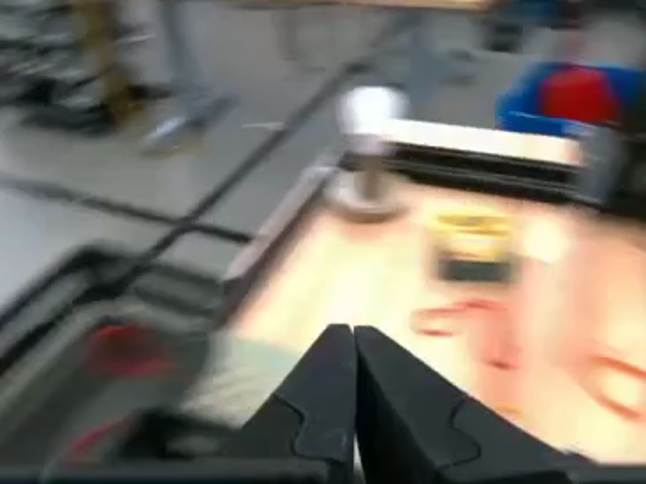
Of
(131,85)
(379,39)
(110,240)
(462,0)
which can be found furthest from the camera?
(379,39)

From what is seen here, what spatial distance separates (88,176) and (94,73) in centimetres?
56.2

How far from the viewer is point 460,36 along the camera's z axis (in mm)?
3482

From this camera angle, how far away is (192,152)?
8.860ft

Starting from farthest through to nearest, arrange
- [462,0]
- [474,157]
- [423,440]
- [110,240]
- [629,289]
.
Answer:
[110,240] > [462,0] > [474,157] > [629,289] > [423,440]

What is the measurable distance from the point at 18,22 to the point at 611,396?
2.99 m

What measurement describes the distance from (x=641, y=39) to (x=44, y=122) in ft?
10.74

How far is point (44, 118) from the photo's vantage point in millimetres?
3102

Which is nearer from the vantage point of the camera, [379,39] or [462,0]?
[462,0]

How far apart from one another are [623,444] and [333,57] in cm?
322.1

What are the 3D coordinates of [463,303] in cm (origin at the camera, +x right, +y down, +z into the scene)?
(14.2, 6.3, 58.3)

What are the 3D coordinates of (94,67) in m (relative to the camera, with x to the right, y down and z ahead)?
(-1.117, -0.849, 2.751)

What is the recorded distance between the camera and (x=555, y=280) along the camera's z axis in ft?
1.98

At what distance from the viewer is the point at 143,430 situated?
0.840ft

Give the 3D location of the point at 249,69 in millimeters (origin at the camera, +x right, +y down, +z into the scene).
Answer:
(-454, -1051, 3489)

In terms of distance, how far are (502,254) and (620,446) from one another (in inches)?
8.62

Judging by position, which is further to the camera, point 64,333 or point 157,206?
point 157,206

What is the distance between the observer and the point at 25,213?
2340mm

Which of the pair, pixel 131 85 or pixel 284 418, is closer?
pixel 284 418

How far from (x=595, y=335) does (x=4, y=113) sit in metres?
3.49

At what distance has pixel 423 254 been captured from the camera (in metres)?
0.65

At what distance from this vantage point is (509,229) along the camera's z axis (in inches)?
24.98

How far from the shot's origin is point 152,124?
2989 millimetres
